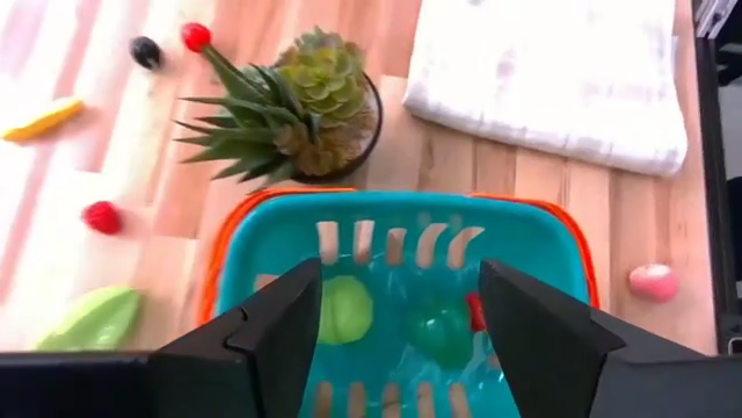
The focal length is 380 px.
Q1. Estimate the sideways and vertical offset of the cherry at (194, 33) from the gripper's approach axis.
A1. left: 7 inches / up: 4 inches

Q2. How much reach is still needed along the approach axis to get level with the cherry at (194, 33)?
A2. 10 inches

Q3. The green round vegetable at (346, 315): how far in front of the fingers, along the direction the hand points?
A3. 5 inches

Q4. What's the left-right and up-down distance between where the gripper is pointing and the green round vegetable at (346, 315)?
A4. left: 1 inch / down: 4 inches

